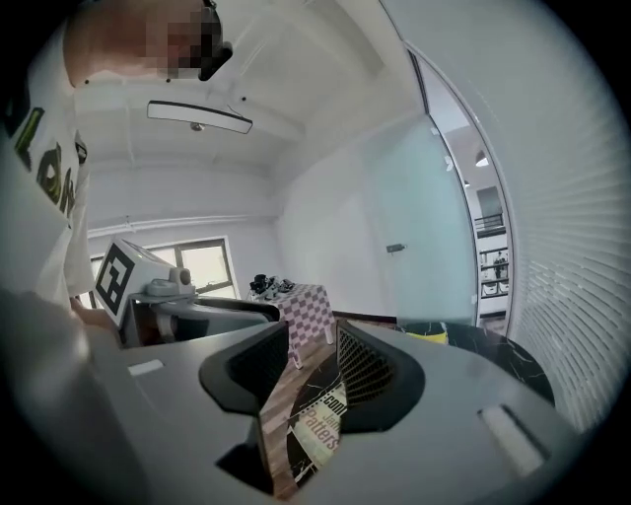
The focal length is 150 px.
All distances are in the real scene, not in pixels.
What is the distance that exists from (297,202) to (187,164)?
91.16 inches

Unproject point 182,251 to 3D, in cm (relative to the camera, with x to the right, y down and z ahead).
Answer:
(-251.4, 2.2, 228.3)

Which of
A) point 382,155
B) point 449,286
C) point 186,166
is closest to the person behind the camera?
point 449,286

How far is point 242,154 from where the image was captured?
2410 millimetres

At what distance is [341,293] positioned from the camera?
211.6cm

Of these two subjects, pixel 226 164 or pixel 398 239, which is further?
pixel 226 164

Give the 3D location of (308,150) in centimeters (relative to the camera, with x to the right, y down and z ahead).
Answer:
(-13.2, -178.7, 238.8)

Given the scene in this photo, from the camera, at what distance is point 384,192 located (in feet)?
5.50

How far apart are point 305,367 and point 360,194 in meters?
2.09

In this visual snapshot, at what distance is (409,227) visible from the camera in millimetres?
1531

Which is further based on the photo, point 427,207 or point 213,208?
point 213,208

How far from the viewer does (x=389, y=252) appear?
1.69m

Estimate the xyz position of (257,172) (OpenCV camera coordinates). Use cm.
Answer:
(-132.2, -178.7, 307.6)

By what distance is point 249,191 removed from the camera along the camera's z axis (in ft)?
10.20

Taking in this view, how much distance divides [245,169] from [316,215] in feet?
6.82

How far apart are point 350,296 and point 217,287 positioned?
2530 mm

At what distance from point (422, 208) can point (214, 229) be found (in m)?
3.41

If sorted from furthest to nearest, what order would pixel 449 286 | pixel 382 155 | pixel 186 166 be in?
pixel 186 166 → pixel 382 155 → pixel 449 286

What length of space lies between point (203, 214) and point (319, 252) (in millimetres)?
2324

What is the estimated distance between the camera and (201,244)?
8.245ft

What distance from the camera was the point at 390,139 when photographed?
153.6 cm

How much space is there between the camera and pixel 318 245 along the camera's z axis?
7.634ft

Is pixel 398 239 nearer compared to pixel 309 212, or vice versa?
pixel 398 239
